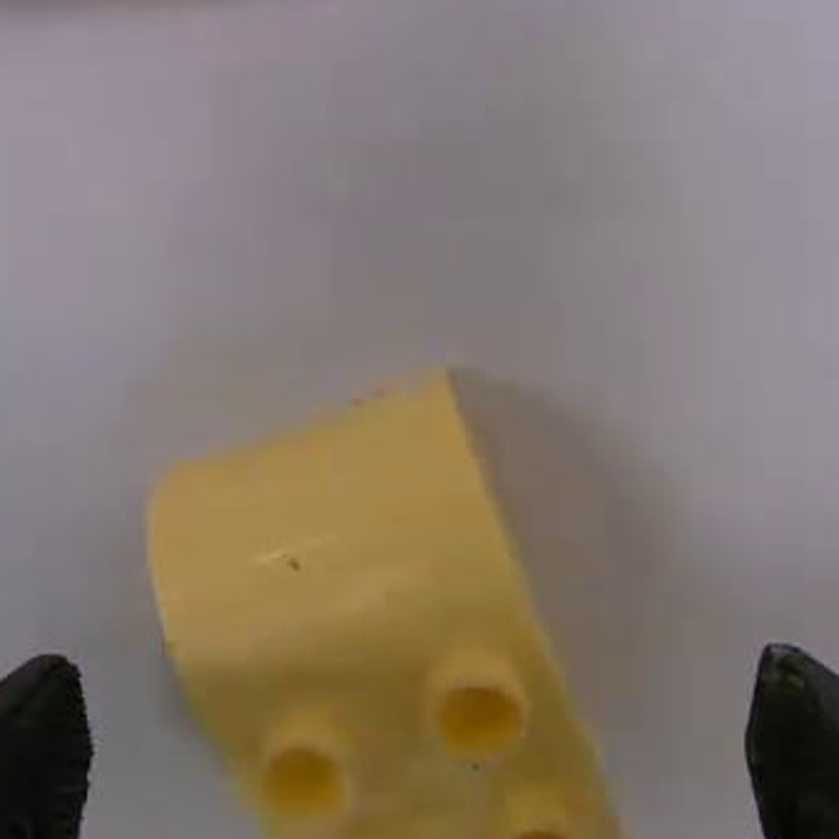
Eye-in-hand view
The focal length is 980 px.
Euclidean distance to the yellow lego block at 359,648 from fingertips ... 1.9 centimeters.
